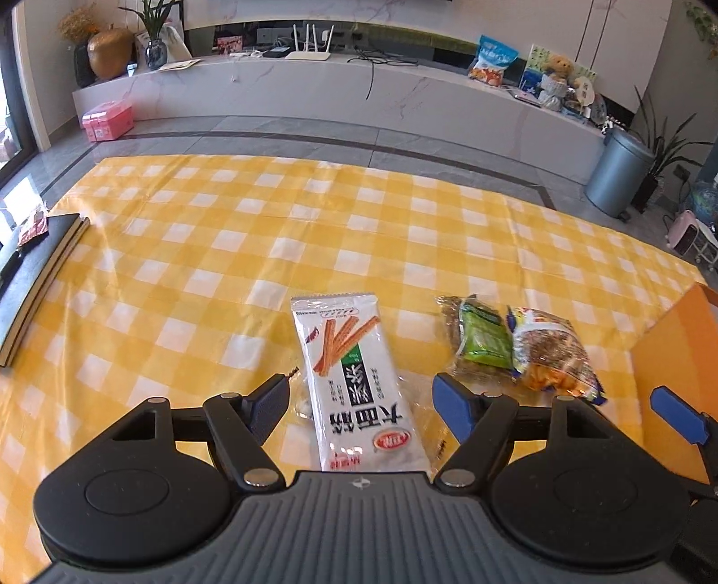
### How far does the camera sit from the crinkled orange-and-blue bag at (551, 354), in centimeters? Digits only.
20.4

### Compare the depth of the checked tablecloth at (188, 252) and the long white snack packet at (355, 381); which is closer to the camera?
long white snack packet

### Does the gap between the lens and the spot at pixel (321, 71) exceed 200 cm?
Nope.

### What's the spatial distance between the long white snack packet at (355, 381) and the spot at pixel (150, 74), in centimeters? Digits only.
193.4

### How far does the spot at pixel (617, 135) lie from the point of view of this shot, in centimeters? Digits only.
103.5

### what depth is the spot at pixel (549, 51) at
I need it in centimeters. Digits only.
108.4

